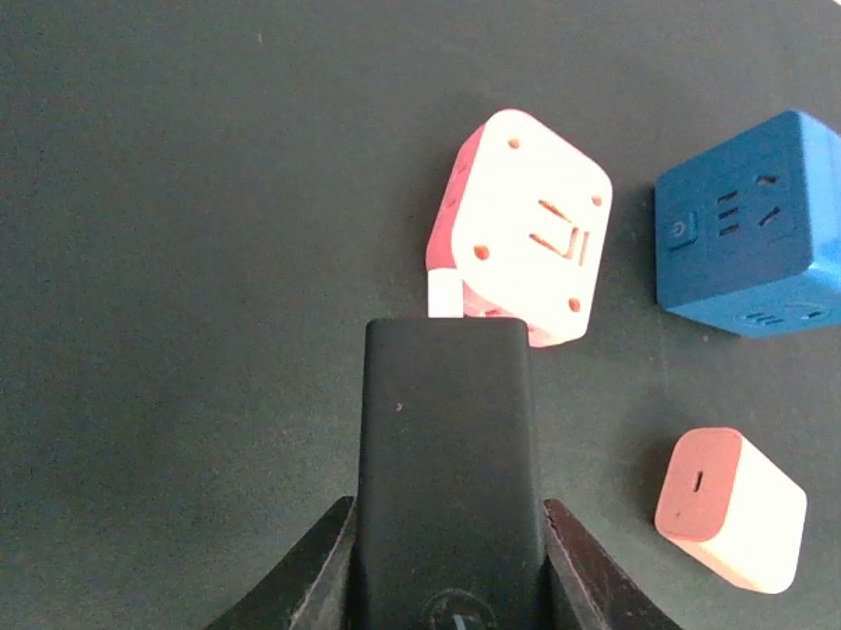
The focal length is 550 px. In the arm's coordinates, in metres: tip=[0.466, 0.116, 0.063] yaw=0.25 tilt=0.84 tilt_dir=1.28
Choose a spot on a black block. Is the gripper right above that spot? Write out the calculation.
Black block: at (446, 431)
Going straight down, the gripper lands at: (451, 527)
Gap right in the picture ≈ -0.009 m
Gap up in the picture ≈ 0.016 m
Picture right, in the arm's axes = (cos(yaw), sin(yaw)) = (cos(0.25), sin(0.25)) = (0.969, 0.247)
Picture up, in the arm's axes = (-sin(yaw), cos(yaw)) = (-0.247, 0.969)
Move = gap right × picture right + gap up × picture up = -0.009 × (0.969, 0.247) + 0.016 × (-0.247, 0.969) = (-0.013, 0.013) m
Target = tip + move = (0.466, 0.116) + (-0.013, 0.013) = (0.453, 0.129) m
Length of the move = √((-0.013)² + 0.013²) = 0.018 m
Lined up (within 0.02 m)? 0.018 < 0.02, so yes
